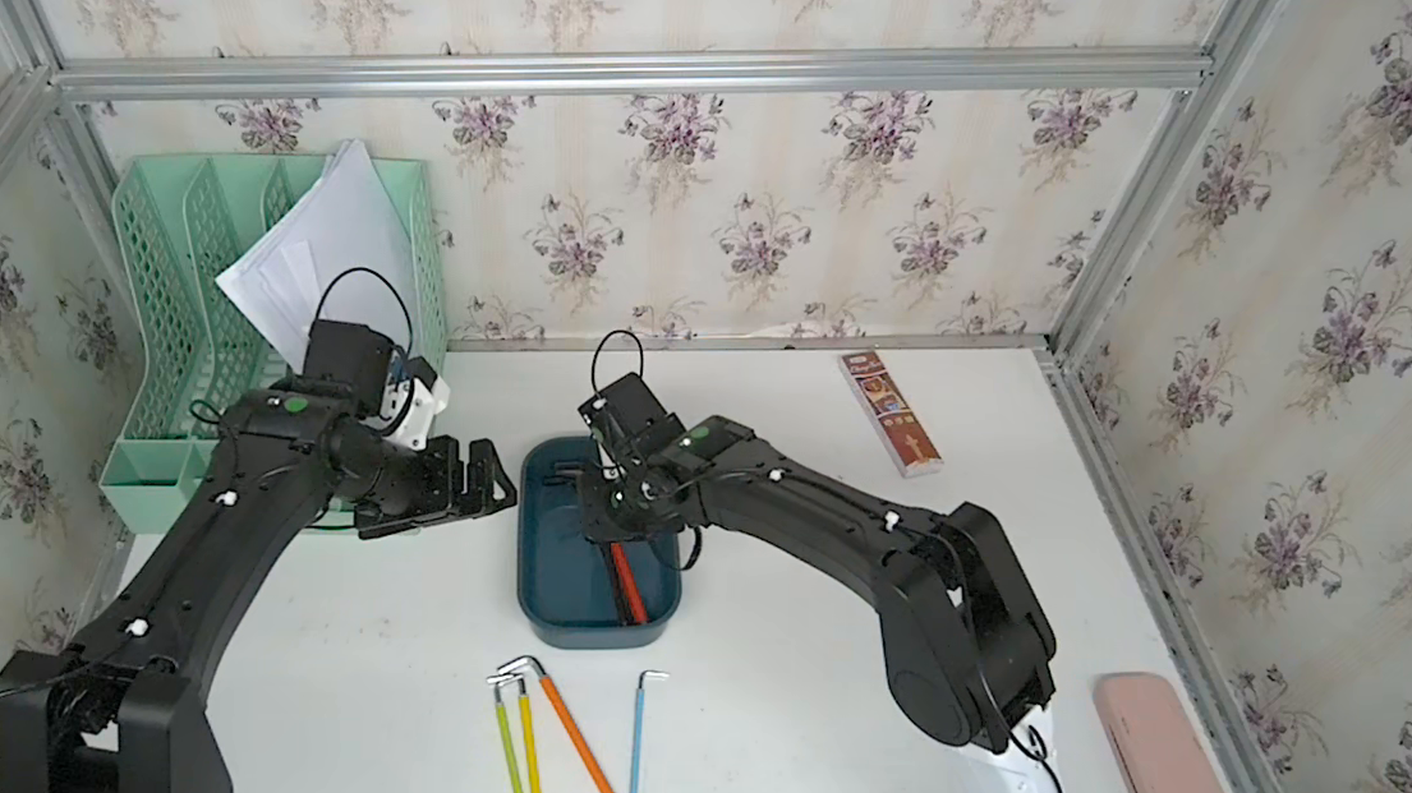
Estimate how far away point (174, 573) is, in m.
0.500
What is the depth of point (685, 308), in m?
1.245
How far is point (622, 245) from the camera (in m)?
1.170
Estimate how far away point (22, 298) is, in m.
0.951
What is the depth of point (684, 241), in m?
1.168
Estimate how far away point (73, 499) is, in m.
1.018
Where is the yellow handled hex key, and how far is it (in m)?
(530, 746), 0.888 m
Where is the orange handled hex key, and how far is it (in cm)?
(552, 692), 92.2 cm
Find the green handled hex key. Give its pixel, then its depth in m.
(495, 685), 0.928 m
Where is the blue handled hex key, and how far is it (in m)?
(639, 695), 0.925 m
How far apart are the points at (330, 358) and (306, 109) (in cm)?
46.6
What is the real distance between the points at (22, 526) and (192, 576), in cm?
58.2
